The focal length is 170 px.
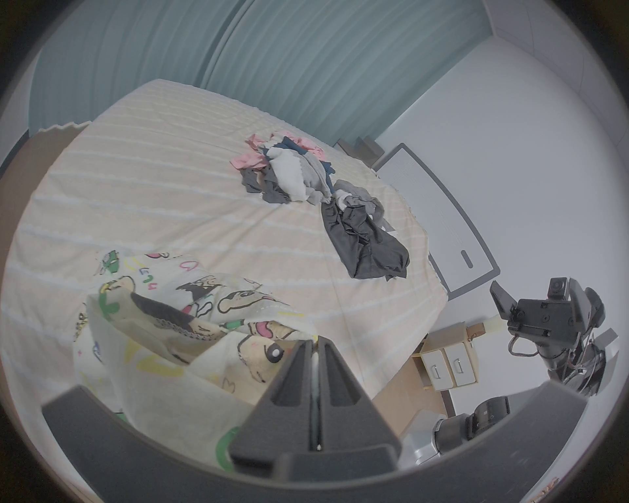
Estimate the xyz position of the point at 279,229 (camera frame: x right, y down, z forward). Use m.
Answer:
(-0.085, -0.055, 0.412)

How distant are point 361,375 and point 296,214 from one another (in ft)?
1.453

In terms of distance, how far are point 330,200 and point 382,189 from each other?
75.7 cm

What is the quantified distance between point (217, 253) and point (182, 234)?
0.072m

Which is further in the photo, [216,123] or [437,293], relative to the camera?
[437,293]

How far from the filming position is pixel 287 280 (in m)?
0.347

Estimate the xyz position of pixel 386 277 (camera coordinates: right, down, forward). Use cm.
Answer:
(27.0, 9.7, 60.1)

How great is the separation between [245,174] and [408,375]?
1644 mm

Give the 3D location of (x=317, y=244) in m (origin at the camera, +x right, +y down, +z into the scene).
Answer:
(0.009, -0.019, 0.469)

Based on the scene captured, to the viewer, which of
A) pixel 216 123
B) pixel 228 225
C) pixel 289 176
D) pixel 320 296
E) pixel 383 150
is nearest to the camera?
pixel 228 225

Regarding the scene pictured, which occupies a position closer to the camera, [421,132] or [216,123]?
[216,123]

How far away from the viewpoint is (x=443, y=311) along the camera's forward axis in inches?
46.85

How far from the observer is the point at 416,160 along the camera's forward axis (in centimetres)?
133.6

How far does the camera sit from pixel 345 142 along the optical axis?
1677 mm

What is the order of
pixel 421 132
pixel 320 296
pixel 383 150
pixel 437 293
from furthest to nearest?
pixel 383 150 > pixel 421 132 > pixel 437 293 > pixel 320 296

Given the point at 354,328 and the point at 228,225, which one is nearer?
the point at 228,225

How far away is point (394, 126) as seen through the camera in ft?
4.905

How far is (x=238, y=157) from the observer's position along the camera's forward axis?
470 mm

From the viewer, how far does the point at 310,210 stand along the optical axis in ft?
1.780

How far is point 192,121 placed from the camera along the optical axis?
0.429m

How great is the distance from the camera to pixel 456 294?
1.089 meters

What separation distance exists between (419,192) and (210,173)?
5.139 feet

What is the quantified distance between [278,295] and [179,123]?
2.105 ft
